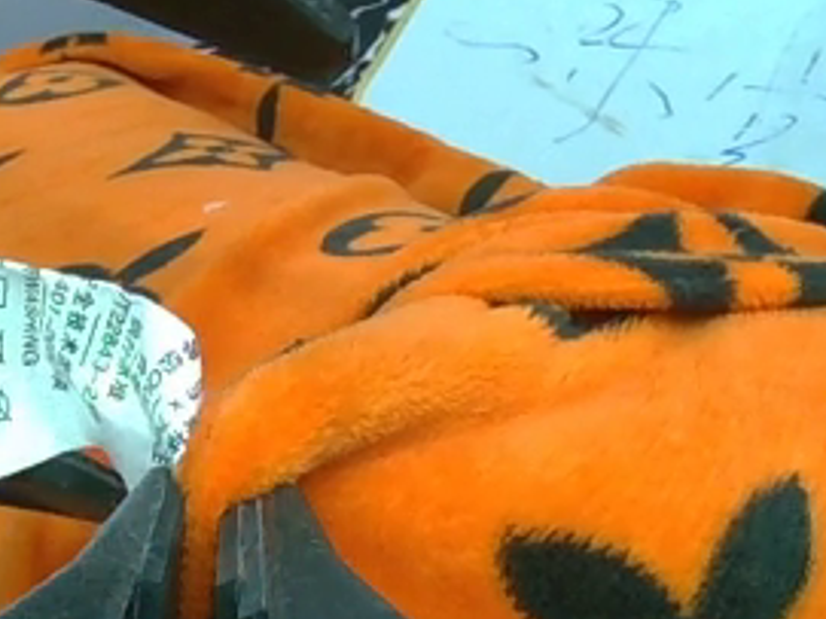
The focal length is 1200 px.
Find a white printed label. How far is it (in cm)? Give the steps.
Pixel: (19, 364)
Edge pixels: (17, 263), (35, 461)
Size in pixels = sqrt((35 - 17)^2 + (461 - 263)^2) = 199 px
Actual size: about 2.5 cm
Depth = focal length * actual size / size in pixels = 1200 * 2.5 / 199 = 15.1 cm
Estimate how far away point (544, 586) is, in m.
0.157
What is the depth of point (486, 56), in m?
0.637
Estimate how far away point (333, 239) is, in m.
0.273
